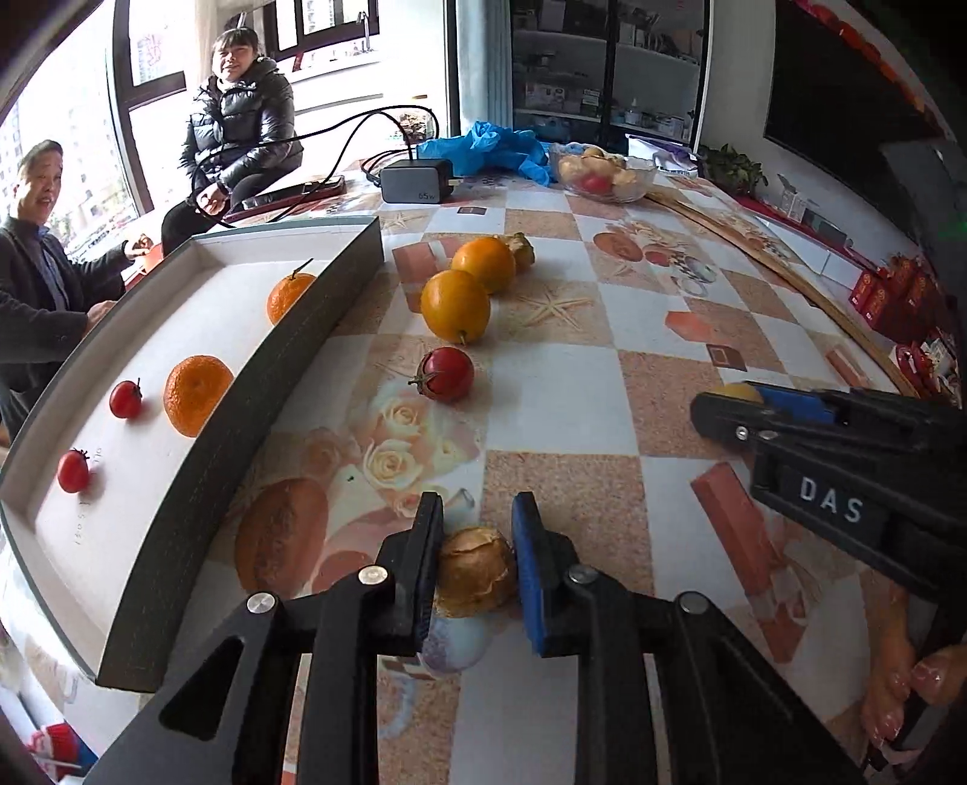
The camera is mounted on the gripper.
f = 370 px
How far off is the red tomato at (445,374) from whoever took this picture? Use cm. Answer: Estimated at 14.8 cm.
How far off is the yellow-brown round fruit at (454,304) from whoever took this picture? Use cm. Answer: Estimated at 16.8 cm.
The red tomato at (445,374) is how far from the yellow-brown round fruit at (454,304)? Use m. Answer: Somewhere around 0.041 m.
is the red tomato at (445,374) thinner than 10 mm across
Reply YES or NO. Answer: NO
